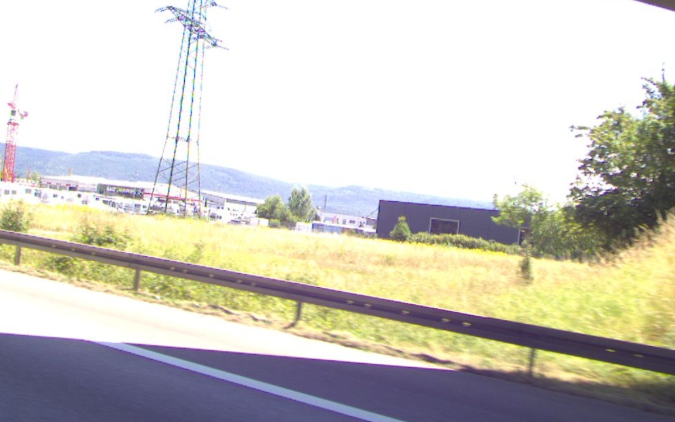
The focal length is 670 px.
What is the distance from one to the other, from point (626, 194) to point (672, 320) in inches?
527

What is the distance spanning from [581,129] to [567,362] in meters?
18.5

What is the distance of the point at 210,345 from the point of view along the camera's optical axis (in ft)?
28.3

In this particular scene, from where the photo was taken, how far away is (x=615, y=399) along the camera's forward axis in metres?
8.61

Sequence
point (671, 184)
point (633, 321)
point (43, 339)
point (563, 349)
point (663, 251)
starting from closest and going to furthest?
point (43, 339)
point (563, 349)
point (633, 321)
point (663, 251)
point (671, 184)

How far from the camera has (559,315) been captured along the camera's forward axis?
548 inches

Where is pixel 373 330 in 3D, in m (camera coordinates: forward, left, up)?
(12.29, -0.66, -2.15)

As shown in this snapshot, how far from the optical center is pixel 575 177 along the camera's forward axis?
27191mm

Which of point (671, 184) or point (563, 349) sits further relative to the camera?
point (671, 184)

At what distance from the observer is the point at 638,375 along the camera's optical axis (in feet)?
34.0

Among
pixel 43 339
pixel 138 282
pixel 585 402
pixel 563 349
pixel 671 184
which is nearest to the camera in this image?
pixel 43 339

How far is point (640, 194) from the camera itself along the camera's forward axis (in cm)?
2657

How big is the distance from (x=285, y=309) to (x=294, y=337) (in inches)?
123

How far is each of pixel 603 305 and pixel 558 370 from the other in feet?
11.7

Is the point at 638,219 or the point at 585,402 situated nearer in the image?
the point at 585,402

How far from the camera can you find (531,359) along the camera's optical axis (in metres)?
11.1

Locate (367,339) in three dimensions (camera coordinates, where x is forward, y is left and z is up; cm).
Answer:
(1243, -57, -232)

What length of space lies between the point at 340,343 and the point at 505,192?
14387 millimetres

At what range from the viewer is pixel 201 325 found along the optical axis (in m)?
10.3

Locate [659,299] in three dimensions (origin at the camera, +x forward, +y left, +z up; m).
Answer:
(12.79, -6.16, -1.64)

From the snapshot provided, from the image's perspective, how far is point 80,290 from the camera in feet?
41.8

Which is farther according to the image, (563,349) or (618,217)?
(618,217)

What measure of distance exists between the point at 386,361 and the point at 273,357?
171cm
